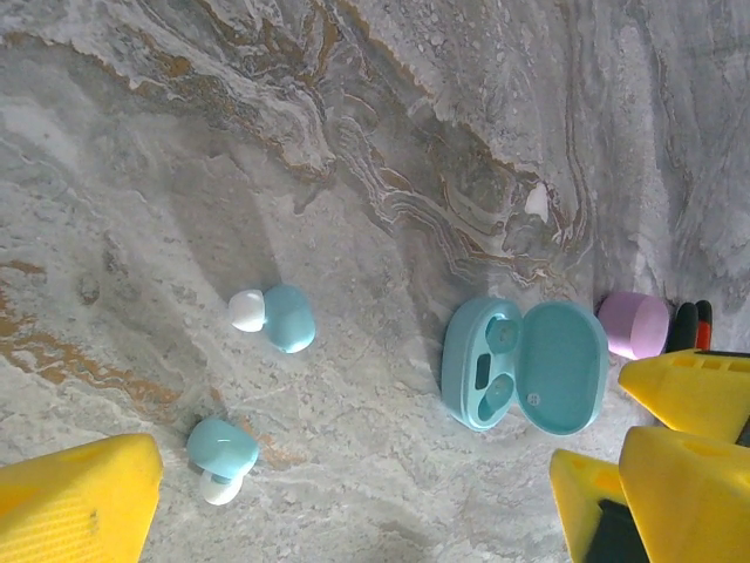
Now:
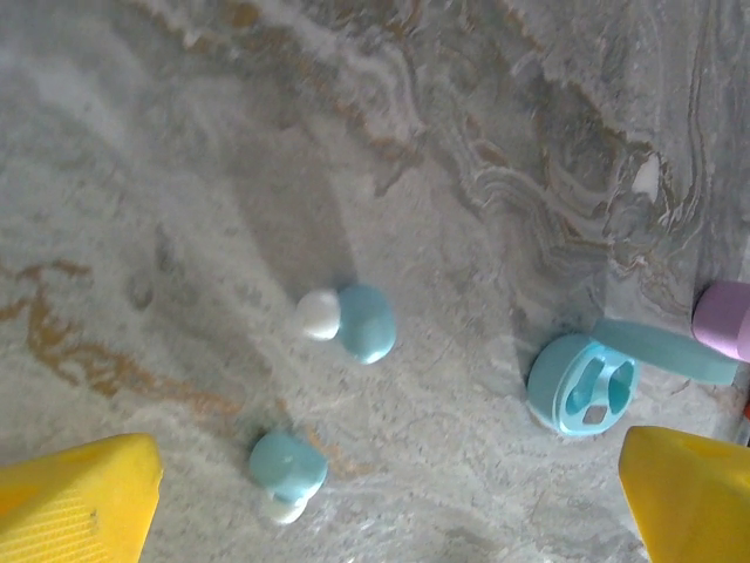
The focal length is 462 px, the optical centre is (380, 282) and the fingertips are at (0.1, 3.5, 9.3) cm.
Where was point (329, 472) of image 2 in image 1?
[263, 458]
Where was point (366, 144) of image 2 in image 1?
[285, 170]
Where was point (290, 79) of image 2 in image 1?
[218, 116]
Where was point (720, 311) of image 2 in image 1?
[615, 318]
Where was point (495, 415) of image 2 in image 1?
[418, 412]
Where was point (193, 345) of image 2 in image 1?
[135, 338]
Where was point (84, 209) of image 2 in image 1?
[41, 218]
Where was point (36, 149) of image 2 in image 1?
[1, 169]
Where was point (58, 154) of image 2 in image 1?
[19, 173]
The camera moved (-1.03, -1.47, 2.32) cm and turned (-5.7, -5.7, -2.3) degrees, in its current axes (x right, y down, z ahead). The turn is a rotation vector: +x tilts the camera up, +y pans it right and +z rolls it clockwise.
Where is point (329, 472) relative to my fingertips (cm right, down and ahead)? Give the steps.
In image 1: (263, 458)
Lens distortion: small
Corrected for the turn = (263, 458) rotated by (5.7, 5.7, 2.3) degrees = (308, 401)
Shift in y = 401 - 472 = -71 px
Pixels from centre = 401 - 282 = 119 px
Depth = (focal length * move down - pixels from centre * move ahead) / shift = (462 * (-1.47) - 119 * 2.32) / (-71) = (-679.14 - 276.08) / (-71) = -955.22 / (-71) = 13.5 cm
Right of the camera = (x - centre x) * depth / focal length = (329 - 380) * 13.5 / 462 = -1.5 cm
Down from the camera = (y - centre y) * depth / focal length = (472 - 282) * 13.5 / 462 = 5.6 cm
From the fingertips = (right, down, depth) - fingertips = (-1.5, 5.6, 13.5) - (0.1, 3.5, 9.3) = (-1.6, 2.1, 4.2) cm
Would closing now pinch that exact spot? no
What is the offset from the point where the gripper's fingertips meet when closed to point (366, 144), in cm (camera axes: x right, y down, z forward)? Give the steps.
In image 1: (285, 170)
Lens distortion: small
Corrected for the turn = (285, 170) rotated by (5.7, 5.7, 2.3) degrees = (336, 119)
Shift in x = 336 - 366 = -30 px
Pixels from centre = 336 - 380 = -44 px
Depth = (focal length * move right - pixels from centre * move ahead) / shift = (462 * (-1.03) - (-44) * 2.32) / (-30) = (-475.86 - (-102.08)) / (-30) = -373.78 / (-30) = 12.5 cm
Right of the camera = (x - centre x) * depth / focal length = (366 - 380) * 12.5 / 462 = -0.4 cm
Down from the camera = (y - centre y) * depth / focal length = (144 - 282) * 12.5 / 462 = -3.7 cm
From the fingertips = (right, down, depth) - fingertips = (-0.4, -3.7, 12.5) - (0.1, 3.5, 9.3) = (-0.5, -7.2, 3.2) cm
Would closing now pinch that exact spot? no
